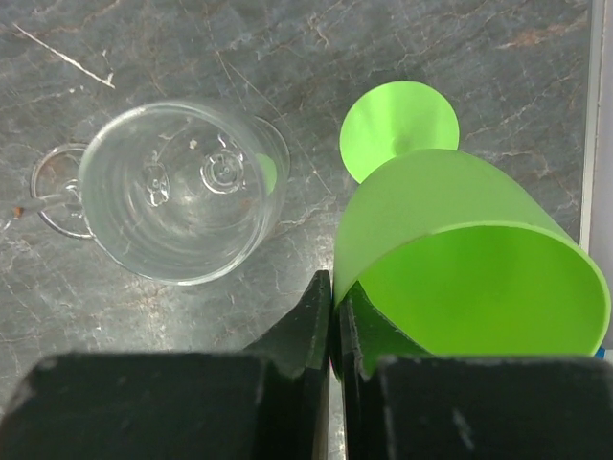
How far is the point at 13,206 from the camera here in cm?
31.0

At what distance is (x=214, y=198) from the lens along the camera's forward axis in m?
0.312

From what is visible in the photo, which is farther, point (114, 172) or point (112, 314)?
point (112, 314)

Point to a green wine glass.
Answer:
[472, 259]

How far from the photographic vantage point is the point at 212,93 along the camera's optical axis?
296 mm

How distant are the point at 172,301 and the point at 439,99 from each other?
0.242m

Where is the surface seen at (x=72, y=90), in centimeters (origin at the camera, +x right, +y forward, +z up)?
(-15.9, 29.4, 9.5)

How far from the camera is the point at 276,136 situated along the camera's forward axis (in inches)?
11.96

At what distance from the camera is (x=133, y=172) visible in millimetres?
143

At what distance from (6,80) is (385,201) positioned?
0.292 m

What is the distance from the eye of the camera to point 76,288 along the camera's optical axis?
0.325 m

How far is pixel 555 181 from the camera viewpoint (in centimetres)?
31.6

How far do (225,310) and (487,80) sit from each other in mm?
266

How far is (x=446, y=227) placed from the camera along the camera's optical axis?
100 mm

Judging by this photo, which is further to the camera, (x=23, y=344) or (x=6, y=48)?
(x=23, y=344)

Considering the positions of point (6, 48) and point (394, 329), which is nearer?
point (394, 329)

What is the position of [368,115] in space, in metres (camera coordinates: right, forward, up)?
(0.038, 0.249, 0.069)
